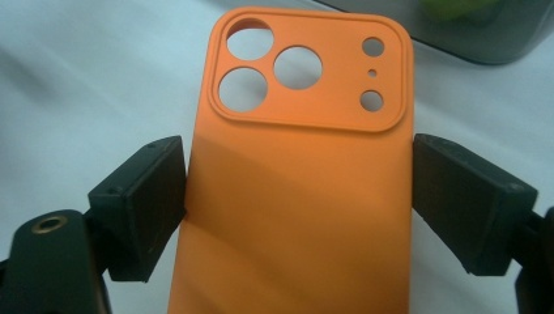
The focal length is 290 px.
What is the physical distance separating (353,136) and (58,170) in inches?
6.42

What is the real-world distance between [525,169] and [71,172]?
8.60 inches

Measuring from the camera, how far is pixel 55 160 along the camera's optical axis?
0.526ft

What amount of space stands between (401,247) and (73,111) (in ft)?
0.609

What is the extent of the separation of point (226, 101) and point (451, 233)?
115mm

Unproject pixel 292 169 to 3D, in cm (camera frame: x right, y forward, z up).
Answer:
(0.5, 8.4, -0.4)

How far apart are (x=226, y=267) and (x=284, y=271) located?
0.056 feet

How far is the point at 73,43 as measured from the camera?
182 millimetres

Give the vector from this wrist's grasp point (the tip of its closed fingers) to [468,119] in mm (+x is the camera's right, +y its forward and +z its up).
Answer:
(75, 11, 23)

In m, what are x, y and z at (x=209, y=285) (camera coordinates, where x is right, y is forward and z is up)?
(-0.020, 0.083, -0.038)

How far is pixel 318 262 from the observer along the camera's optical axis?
0.081 meters

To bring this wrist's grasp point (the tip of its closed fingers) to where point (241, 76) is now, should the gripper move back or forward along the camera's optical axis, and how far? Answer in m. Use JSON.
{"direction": "forward", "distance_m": 0.039}

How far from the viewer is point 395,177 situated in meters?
0.083

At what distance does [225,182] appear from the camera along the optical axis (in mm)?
87

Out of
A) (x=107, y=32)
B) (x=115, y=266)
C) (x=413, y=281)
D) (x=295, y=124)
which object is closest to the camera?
(x=115, y=266)

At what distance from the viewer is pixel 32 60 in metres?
0.185

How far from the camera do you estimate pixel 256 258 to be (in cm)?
8.3

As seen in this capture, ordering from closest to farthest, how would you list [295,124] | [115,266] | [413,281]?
[115,266] → [295,124] → [413,281]

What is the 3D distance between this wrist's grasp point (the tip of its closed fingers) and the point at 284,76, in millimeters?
59

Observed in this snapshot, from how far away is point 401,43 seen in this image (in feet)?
0.292

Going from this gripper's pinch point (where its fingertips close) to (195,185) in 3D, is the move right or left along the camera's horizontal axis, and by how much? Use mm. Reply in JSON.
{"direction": "left", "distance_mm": 34}

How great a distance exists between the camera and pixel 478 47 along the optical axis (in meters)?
0.121

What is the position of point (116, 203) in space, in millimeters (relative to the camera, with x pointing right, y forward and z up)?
(-34, 60, -10)

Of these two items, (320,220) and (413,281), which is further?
(413,281)

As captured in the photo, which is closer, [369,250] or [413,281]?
[369,250]

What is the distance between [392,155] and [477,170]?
0.023 m

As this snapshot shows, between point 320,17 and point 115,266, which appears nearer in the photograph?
point 115,266
